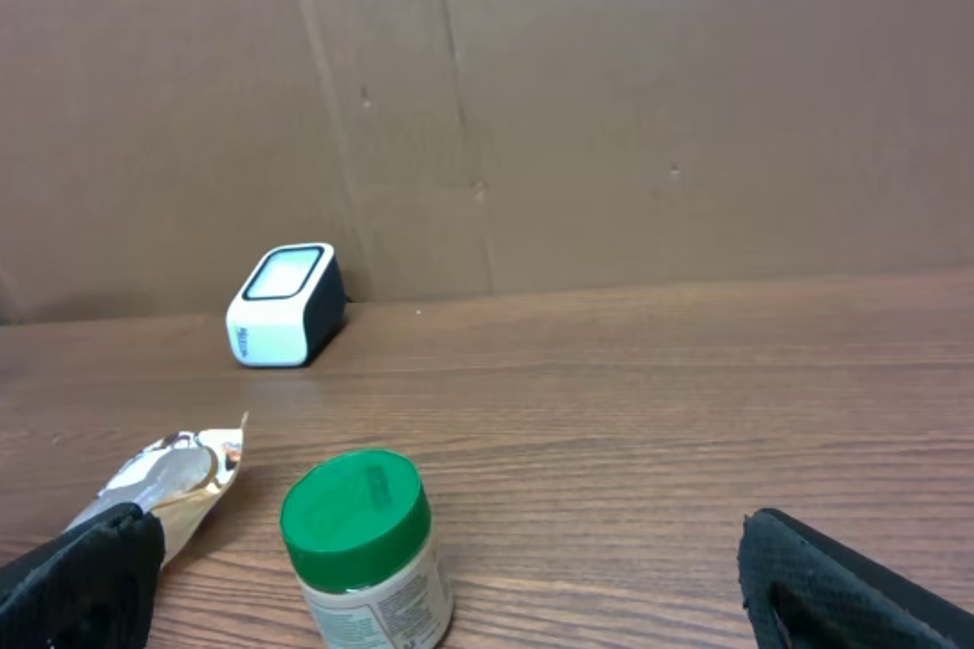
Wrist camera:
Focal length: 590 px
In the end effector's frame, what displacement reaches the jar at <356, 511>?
left: 47 millimetres, then down: 111 millimetres, then forward: 127 millimetres

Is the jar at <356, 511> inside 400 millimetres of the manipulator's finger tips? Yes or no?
yes

